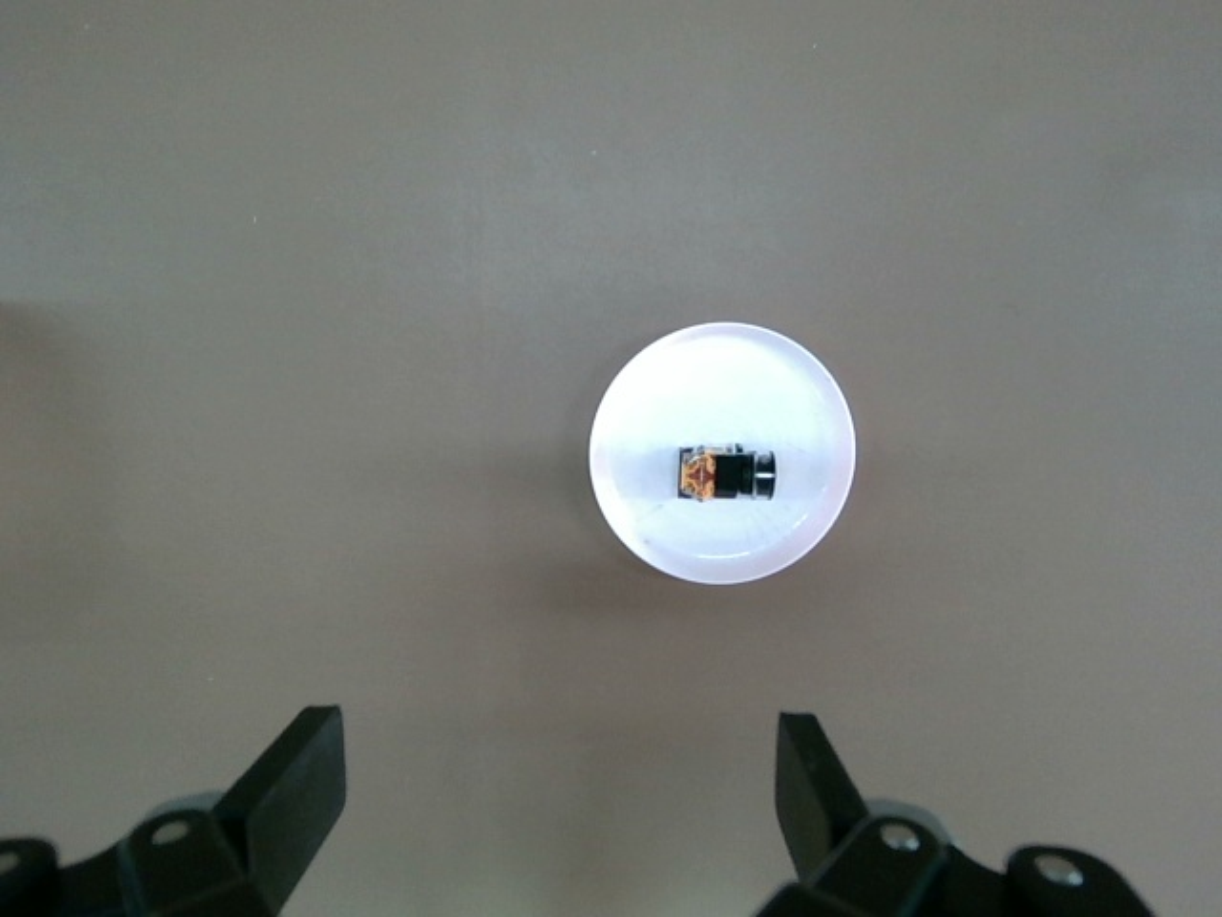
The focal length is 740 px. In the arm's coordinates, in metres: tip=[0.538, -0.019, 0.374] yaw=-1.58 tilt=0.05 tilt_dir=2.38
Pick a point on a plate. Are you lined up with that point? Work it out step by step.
Plate: pixel (722, 383)
Spot straight below the gripper: (612, 467)
Error right in the picture ≈ 0.078 m
Error up in the picture ≈ 0.059 m
Picture right, in the arm's axes = (cos(yaw), sin(yaw)) = (cos(-1.58), sin(-1.58)) = (-0.009, -1.000)
Picture up, in the arm's axes = (-sin(yaw), cos(yaw)) = (1.000, -0.009)
Move = error right × picture right + error up × picture up = 0.078 × (-0.009, -1.000) + 0.059 × (1.000, -0.009) = (0.058, -0.079) m
New position = tip + move = (0.538, -0.019) + (0.058, -0.079) = (0.596, -0.098) m
Distance to move = √(0.058² + (-0.079)²) = 0.098 m
Lined up (within 0.02 m)? 0.098 ≥ 0.02, so no
